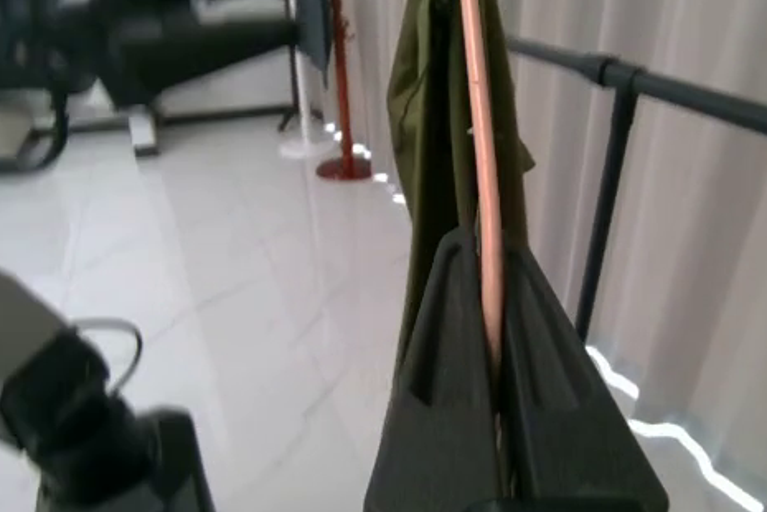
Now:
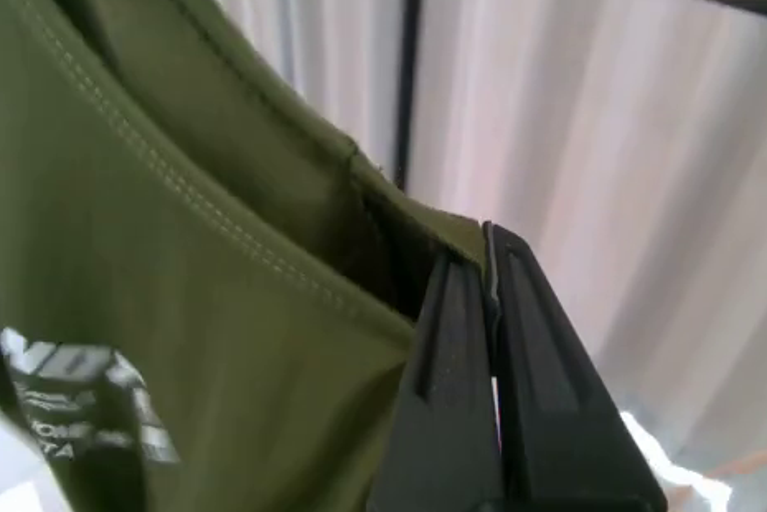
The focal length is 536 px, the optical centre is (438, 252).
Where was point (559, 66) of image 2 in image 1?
[739, 183]
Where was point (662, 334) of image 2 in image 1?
out of view
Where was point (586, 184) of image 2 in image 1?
[766, 297]
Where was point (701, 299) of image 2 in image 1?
out of view
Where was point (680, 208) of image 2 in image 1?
out of view
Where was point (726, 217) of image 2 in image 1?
out of view
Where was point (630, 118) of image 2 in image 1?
out of view
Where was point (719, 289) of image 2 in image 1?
out of view
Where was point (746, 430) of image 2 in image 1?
out of view
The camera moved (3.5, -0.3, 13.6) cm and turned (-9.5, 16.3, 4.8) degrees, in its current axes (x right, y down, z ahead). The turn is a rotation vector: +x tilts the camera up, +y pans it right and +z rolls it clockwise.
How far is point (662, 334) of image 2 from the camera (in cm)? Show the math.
Match in image 1: out of view, so can't triangulate
Estimated depth ~ 117.5 cm
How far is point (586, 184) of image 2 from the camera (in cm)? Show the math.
Match in image 1: (766, 297)
Lens distortion: small
Without the rotation = (766, 297) rotated by (9.5, -16.3, -4.8) degrees = (583, 189)
Parallax in y = 189 - 184 = 5 px, too small to triangulate
Estimated depth ~ 120.4 cm
